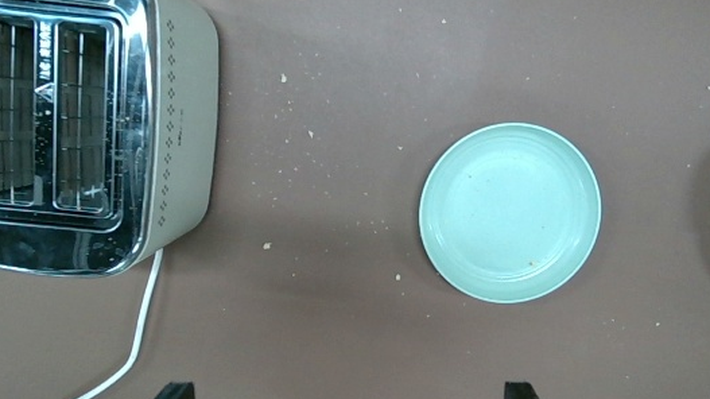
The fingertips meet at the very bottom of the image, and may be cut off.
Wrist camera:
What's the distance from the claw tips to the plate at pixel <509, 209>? 445 millimetres
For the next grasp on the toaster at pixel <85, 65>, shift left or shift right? left
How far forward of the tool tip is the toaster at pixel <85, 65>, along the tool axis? 257 millimetres
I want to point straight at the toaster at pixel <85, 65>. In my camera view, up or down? up
